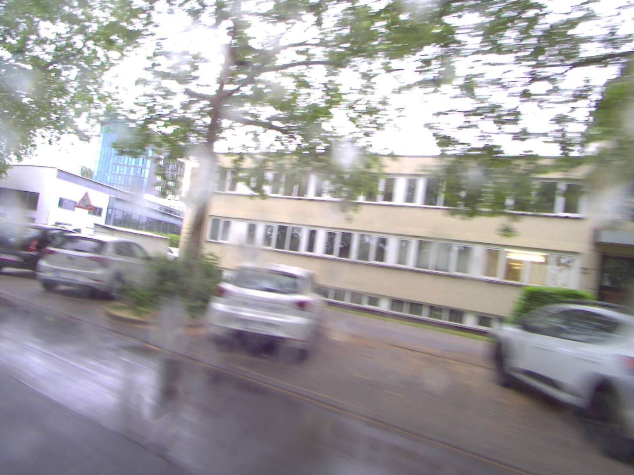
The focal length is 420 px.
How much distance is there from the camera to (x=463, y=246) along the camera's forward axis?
18.5 meters

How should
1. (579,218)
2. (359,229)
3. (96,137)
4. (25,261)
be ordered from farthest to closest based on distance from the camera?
(359,229) > (579,218) > (96,137) > (25,261)

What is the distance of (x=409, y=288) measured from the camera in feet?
63.0

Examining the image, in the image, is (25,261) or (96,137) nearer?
(25,261)

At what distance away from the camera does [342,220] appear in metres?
21.1

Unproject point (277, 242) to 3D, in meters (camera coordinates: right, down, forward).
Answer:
(-2.31, 0.29, 24.59)

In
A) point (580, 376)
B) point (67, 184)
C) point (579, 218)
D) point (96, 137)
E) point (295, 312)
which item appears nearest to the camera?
point (580, 376)

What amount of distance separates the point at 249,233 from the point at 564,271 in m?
15.6

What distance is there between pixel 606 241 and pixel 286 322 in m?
14.3

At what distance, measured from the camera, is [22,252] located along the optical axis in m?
11.1

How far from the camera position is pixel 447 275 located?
1854 centimetres

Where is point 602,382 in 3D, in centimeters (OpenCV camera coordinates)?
(318, 156, 476)

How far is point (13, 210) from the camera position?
188ft

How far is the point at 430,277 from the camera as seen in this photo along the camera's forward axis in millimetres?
18879

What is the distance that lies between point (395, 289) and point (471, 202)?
987 centimetres

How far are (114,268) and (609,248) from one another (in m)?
17.0

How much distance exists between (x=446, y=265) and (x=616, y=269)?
8.95m

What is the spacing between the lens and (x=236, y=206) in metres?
24.0

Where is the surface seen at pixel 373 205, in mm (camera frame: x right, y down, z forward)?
(2711, -1474, 20438)

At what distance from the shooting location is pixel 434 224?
62.6 feet

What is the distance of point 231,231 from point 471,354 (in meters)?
16.8

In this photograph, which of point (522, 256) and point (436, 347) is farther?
point (522, 256)

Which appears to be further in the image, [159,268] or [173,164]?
[173,164]
